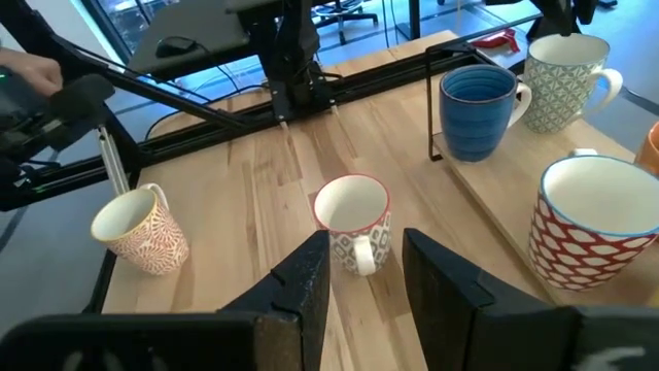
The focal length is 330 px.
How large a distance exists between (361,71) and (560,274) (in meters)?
0.570

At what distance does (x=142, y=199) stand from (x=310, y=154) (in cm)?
27.5

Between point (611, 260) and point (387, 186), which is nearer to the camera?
point (611, 260)

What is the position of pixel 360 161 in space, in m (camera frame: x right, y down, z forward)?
(0.043, -0.042, 0.563)

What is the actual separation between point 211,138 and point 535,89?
0.568 metres

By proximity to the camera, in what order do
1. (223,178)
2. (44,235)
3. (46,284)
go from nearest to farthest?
(223,178) < (46,284) < (44,235)

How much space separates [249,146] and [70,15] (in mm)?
3312

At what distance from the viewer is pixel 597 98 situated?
1.361 metres

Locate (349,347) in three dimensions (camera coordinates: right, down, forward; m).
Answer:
(0.015, 0.174, 0.360)

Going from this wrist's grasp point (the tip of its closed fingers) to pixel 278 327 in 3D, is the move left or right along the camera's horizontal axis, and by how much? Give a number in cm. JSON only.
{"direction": "left", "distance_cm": 1.8}

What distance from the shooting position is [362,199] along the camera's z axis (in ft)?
1.302

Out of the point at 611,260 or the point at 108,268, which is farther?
the point at 108,268

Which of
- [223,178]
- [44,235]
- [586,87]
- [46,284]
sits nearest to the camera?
[586,87]

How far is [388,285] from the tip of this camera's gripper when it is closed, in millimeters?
313

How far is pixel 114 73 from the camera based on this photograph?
0.558 m

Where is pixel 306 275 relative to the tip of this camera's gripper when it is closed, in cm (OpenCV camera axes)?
(-1.7, 0.1, -3.7)

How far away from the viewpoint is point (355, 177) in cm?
38.8

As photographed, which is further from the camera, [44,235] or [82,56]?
[44,235]

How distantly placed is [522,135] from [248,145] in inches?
18.64

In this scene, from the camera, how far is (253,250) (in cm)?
47.7

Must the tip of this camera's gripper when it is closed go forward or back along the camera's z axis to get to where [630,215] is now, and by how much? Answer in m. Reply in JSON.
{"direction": "forward", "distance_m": 0.133}

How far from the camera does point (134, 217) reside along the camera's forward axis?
0.454 metres

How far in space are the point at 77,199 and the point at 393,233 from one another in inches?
95.22

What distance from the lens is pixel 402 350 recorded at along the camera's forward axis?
0.347 m

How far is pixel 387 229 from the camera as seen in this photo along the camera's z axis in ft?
1.203

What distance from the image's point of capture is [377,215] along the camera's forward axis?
0.390 m

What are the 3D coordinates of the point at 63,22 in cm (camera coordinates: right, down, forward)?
(-231.7, -139.3, 281.4)
